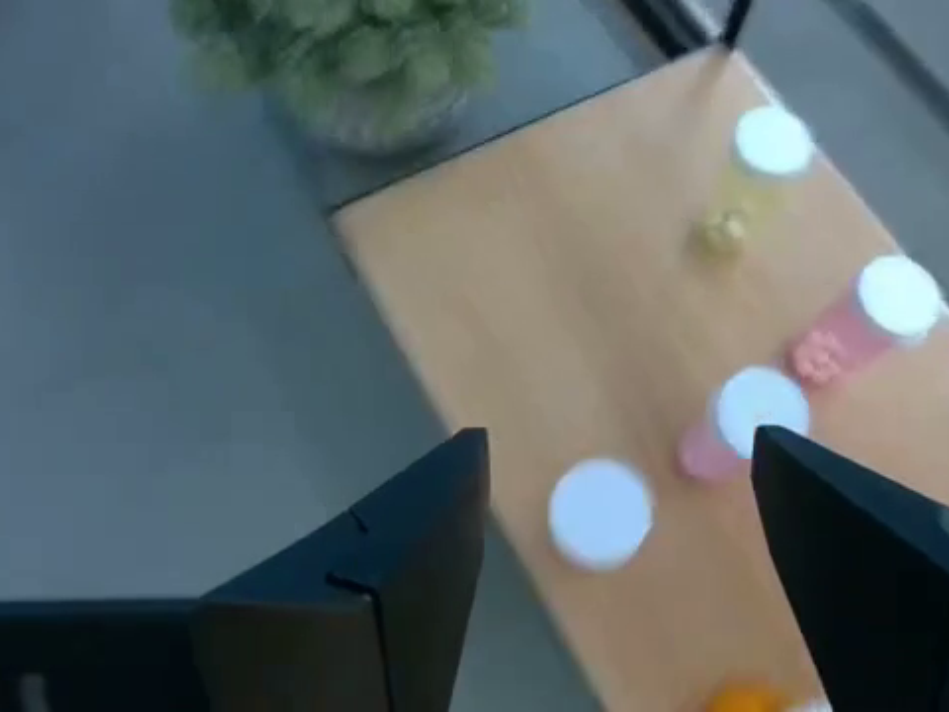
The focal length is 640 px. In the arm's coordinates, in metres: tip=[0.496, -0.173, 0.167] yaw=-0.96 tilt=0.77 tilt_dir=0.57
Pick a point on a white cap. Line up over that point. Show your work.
White cap: at (600, 503)
Where the gripper would land: (604, 521)
Error right in the image ≈ -0.001 m
Error up in the image ≈ 0.004 m
Image right, in the arm's axes = (cos(yaw), sin(yaw)) = (cos(-0.96), sin(-0.96)) = (0.574, -0.819)
Image up, in the arm's axes = (-sin(yaw), cos(yaw)) = (0.819, 0.574)
Move = error right × image right + error up × image up = -0.001 × (0.574, -0.819) + 0.004 × (0.819, 0.574) = (0.003, 0.003) m
Target = tip + move = (0.496, -0.173) + (0.003, 0.003) = (0.499, -0.170) m
Length of the move = √(0.003² + 0.003²) = 0.004 m
Lined up to begin with (within 0.02 m)? 0.004 < 0.02, so yes
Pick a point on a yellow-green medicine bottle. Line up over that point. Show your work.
Yellow-green medicine bottle: at (770, 157)
Where the gripper would land: (604, 521)
Error right in the image ≈ 0.056 m
Error up in the image ≈ 0.116 m
Image right, in the arm's axes = (cos(yaw), sin(yaw)) = (cos(-0.96), sin(-0.96)) = (0.574, -0.819)
Image up, in the arm's axes = (-sin(yaw), cos(yaw)) = (0.819, 0.574)
Move = error right × image right + error up × image up = 0.056 × (0.574, -0.819) + 0.116 × (0.819, 0.574) = (0.127, 0.021) m
Target = tip + move = (0.496, -0.173) + (0.127, 0.021) = (0.623, -0.152) m
Length of the move = √(0.127² + 0.021²) = 0.129 m
Lined up to begin with (within 0.02 m)? 0.129 ≥ 0.02, so no
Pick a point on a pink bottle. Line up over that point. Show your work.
Pink bottle: at (884, 315)
Where the gripper would land: (604, 521)
Error right in the image ≈ 0.085 m
Error up in the image ≈ 0.060 m
Image right, in the arm's axes = (cos(yaw), sin(yaw)) = (cos(-0.96), sin(-0.96)) = (0.574, -0.819)
Image up, in the arm's axes = (-sin(yaw), cos(yaw)) = (0.819, 0.574)
Move = error right × image right + error up × image up = 0.085 × (0.574, -0.819) + 0.060 × (0.819, 0.574) = (0.098, -0.035) m
Target = tip + move = (0.496, -0.173) + (0.098, -0.035) = (0.594, -0.208) m
Length of the move = √(0.098² + (-0.035)²) = 0.104 m
Lined up to begin with (within 0.02 m)? 0.104 ≥ 0.02, so no
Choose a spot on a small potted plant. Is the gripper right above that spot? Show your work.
Small potted plant: at (370, 66)
Where the gripper would land: (604, 521)
Error right in the image ≈ -0.079 m
Error up in the image ≈ 0.159 m
Image right, in the arm's axes = (cos(yaw), sin(yaw)) = (cos(-0.96), sin(-0.96)) = (0.574, -0.819)
Image up, in the arm's axes = (-sin(yaw), cos(yaw)) = (0.819, 0.574)
Move = error right × image right + error up × image up = -0.079 × (0.574, -0.819) + 0.159 × (0.819, 0.574) = (0.085, 0.156) m
Target = tip + move = (0.496, -0.173) + (0.085, 0.156) = (0.581, -0.017) m
Length of the move = √(0.085² + 0.156²) = 0.178 m
Lined up (within 0.02 m)? 0.178 ≥ 0.02, so no
